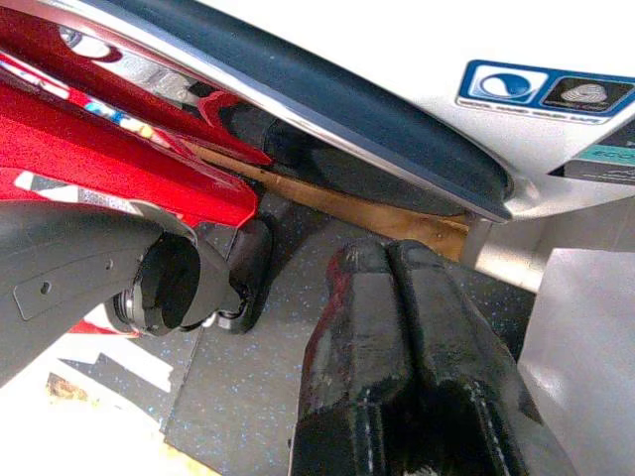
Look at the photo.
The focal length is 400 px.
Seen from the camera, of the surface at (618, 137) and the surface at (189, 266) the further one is the surface at (189, 266).
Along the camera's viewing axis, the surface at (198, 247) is 36.0 cm out.
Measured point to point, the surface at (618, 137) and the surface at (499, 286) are 54.7 cm apart.
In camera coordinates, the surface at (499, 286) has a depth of 63.6 cm.
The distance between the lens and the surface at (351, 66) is 13.6 cm.
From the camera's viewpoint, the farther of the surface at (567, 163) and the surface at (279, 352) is the surface at (279, 352).
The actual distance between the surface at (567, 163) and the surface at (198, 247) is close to 29.0 cm.
